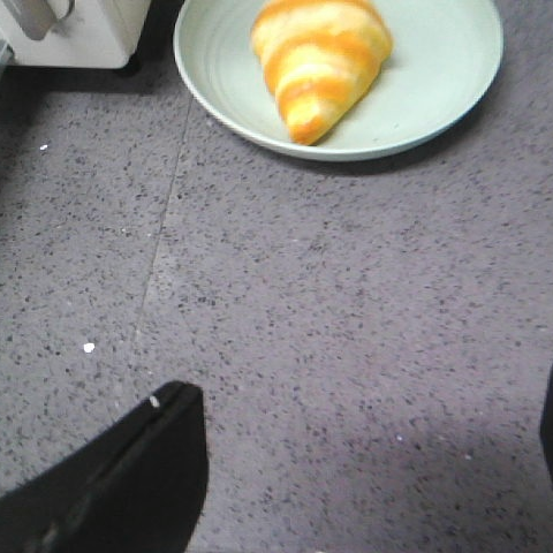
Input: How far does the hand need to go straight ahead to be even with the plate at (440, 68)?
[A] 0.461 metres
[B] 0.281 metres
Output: B
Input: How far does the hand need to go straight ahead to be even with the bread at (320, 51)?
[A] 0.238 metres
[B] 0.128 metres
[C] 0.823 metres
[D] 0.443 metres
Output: A
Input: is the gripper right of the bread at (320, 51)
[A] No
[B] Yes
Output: B
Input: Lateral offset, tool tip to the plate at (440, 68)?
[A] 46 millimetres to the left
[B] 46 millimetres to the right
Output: B
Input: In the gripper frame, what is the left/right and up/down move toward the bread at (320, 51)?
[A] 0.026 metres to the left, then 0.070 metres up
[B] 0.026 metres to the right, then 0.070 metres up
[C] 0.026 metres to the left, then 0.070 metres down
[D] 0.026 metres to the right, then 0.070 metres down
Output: A
